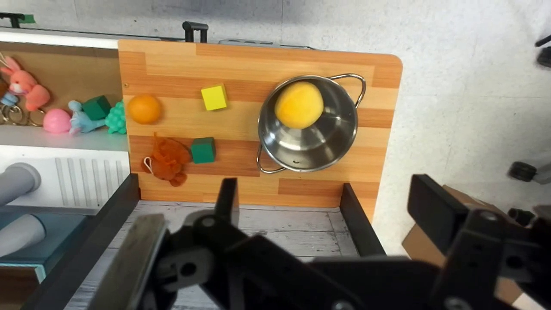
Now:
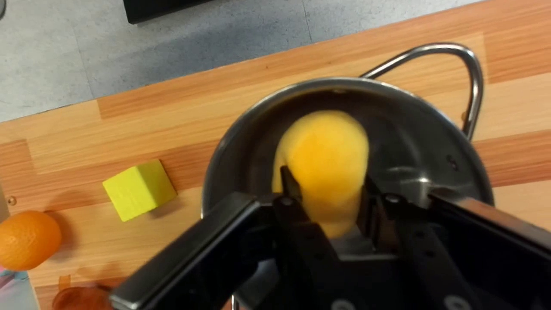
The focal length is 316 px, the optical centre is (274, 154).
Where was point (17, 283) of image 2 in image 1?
[85, 133]
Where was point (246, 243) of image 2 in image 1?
on the gripper
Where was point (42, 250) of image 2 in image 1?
[152, 116]
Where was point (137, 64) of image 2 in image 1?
out of view
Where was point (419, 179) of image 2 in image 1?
[336, 117]
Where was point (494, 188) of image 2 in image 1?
[361, 126]
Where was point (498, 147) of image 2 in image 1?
[366, 111]
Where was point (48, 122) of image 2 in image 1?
[162, 47]
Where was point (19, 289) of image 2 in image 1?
[91, 137]
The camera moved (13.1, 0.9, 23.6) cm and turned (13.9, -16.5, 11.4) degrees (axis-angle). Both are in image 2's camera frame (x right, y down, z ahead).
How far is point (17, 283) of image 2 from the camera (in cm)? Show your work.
Match in image 1: (85, 133)
Lens distortion: small
Without the rotation = (85, 133) rotated by (-13.9, 16.5, -11.4) degrees = (197, 234)
Disparity in x = 197 − 17 = 180 px
Pixels from centre = 197 − 274 = -77 px
Depth = (focal length × move right − pixels from centre × move ahead) / disparity = (316 × 13.1 − (-77) × 23.6) / 180 = (4139.6 − (-1817.2)) / 180 = 5956.8 / 180 = 33.1 cm
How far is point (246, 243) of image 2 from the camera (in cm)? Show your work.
Match in image 1: it moves with the camera, so can't triangulate
Depth ≈ 10.5 cm
